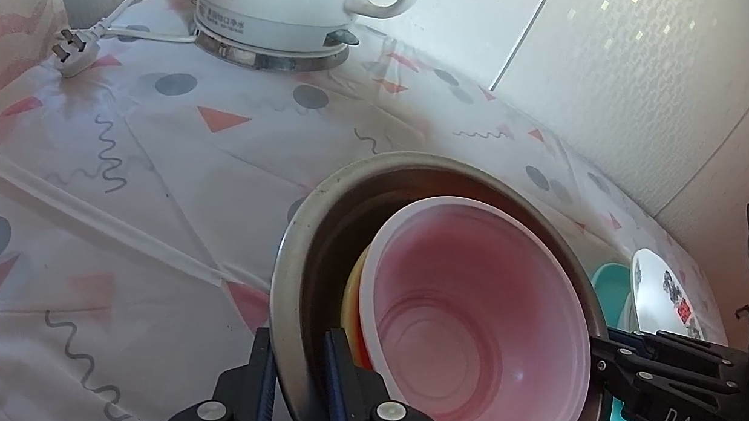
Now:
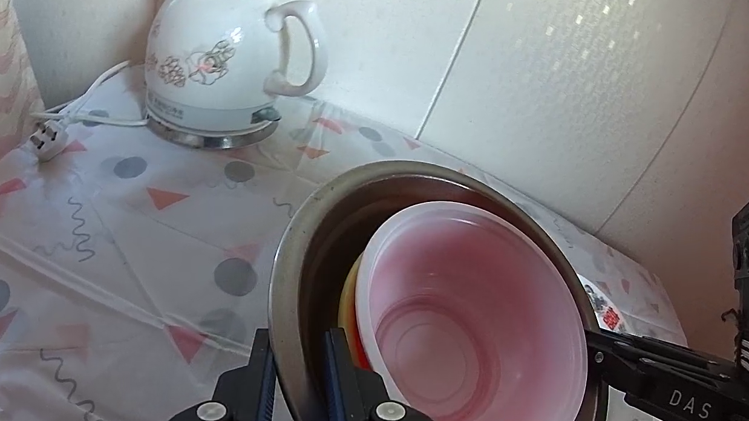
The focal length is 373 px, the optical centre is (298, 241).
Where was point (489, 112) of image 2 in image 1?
[569, 72]
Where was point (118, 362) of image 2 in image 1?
[154, 331]
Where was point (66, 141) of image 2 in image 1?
[96, 55]
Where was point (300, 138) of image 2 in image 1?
[374, 70]
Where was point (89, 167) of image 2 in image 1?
[123, 82]
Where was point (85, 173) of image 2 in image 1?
[119, 88]
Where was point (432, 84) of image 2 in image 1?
[513, 33]
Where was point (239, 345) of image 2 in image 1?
hidden
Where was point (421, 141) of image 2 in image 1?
[497, 93]
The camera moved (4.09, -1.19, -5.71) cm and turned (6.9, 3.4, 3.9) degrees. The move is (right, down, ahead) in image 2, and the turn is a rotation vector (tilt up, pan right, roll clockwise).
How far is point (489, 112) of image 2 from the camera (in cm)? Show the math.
Same point in image 1: (569, 72)
Lens distortion: too large to triangulate
Depth ≈ 42.9 cm
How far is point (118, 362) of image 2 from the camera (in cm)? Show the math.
Same point in image 1: (154, 331)
Lens distortion: too large to triangulate
Depth ≈ 19.7 cm
